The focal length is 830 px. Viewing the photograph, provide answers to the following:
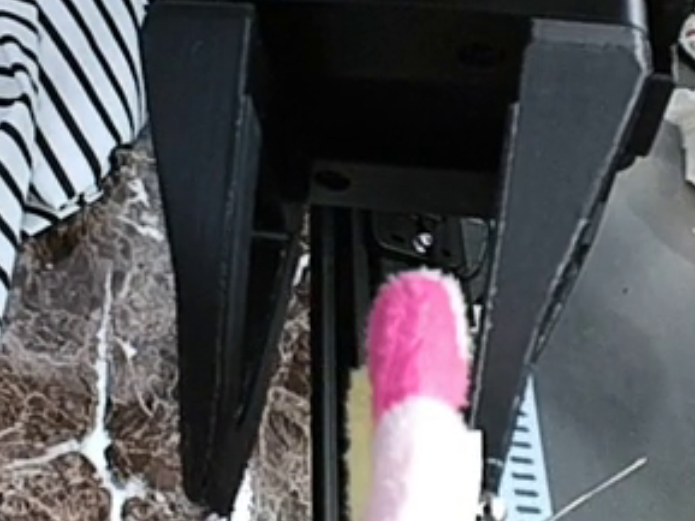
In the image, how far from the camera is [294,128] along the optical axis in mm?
168

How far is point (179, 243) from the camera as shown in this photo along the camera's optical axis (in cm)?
12.6

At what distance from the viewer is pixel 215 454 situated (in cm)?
12.4

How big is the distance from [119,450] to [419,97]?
0.28 meters

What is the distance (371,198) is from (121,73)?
12.71 inches

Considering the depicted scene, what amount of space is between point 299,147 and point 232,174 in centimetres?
4.6

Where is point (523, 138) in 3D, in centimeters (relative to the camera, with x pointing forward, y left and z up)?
(12.2, -2.7, 1.8)

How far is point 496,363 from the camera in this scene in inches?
4.65

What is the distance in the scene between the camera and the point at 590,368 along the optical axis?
0.57 meters

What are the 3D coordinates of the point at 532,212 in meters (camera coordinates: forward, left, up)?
(0.121, -0.028, 0.007)

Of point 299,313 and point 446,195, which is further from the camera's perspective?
point 299,313

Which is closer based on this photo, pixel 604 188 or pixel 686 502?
pixel 604 188

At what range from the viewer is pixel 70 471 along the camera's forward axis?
36.1 cm

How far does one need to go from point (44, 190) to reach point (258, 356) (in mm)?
298

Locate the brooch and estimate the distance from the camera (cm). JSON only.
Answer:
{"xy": [412, 483], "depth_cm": 7.6}

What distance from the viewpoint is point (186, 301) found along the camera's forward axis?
0.12m

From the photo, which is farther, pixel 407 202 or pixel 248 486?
pixel 248 486

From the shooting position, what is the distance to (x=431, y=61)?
143 millimetres
